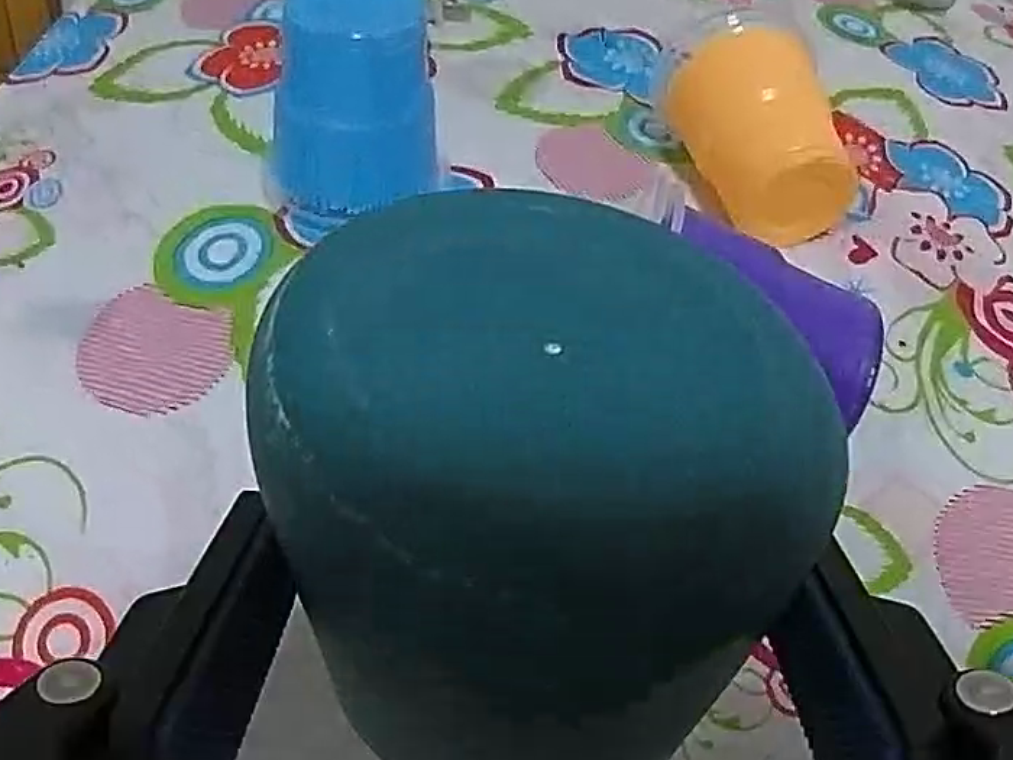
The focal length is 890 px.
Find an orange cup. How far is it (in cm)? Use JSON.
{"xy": [747, 106], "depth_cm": 33.8}
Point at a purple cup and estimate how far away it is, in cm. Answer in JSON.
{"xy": [837, 320], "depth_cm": 24.8}
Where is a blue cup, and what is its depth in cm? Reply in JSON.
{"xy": [353, 138], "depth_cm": 31.8}
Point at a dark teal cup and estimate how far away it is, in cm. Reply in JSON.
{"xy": [554, 465], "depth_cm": 8.7}
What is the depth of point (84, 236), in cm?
32.3
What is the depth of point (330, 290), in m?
0.104
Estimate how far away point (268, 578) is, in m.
0.103
